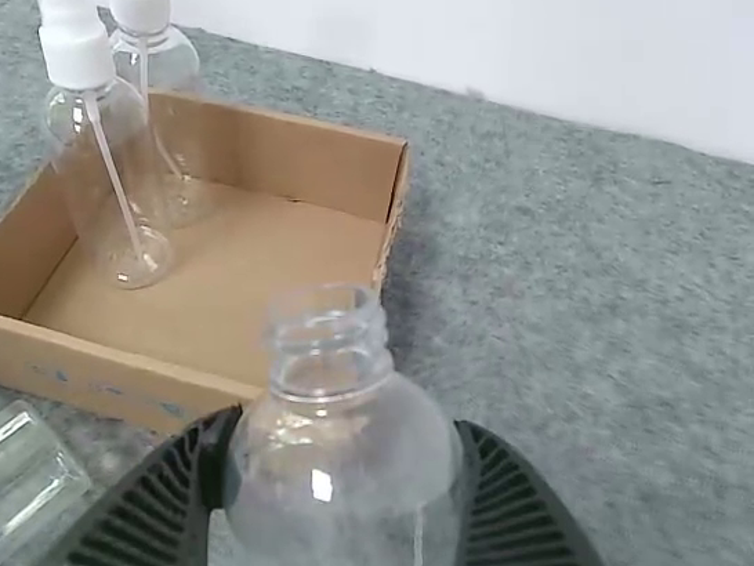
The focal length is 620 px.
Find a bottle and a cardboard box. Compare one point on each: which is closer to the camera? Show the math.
Bottle: pixel (344, 490), depth ≈ 10.5 cm
Cardboard box: pixel (307, 191), depth ≈ 34.3 cm
Depths: 10.5 < 34.3
Answer: bottle
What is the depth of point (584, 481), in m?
0.267
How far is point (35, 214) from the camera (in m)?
0.278
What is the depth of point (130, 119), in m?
0.242
